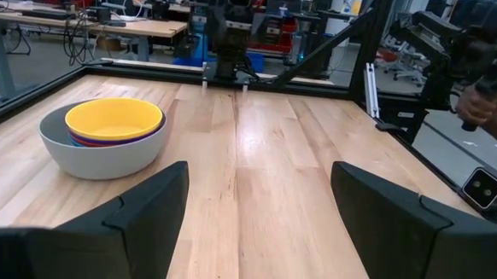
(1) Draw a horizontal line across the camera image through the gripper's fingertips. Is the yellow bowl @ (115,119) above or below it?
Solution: In the camera image, the yellow bowl @ (115,119) is above the gripper's fingertips.
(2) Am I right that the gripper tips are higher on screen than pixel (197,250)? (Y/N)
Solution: Y.
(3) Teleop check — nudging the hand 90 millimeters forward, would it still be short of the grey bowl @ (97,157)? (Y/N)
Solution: Y
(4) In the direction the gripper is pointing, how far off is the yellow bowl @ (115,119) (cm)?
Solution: It's 32 centimeters.
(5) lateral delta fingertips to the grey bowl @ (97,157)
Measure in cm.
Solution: I'd say 18 centimeters to the left.
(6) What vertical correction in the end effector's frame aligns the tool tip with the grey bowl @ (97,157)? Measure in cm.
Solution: In the tool frame, the vertical correction needed to align with the grey bowl @ (97,157) is 9 centimeters down.
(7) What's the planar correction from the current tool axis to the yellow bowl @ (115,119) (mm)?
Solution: Shift 206 millimeters to the left and 80 millimeters down.
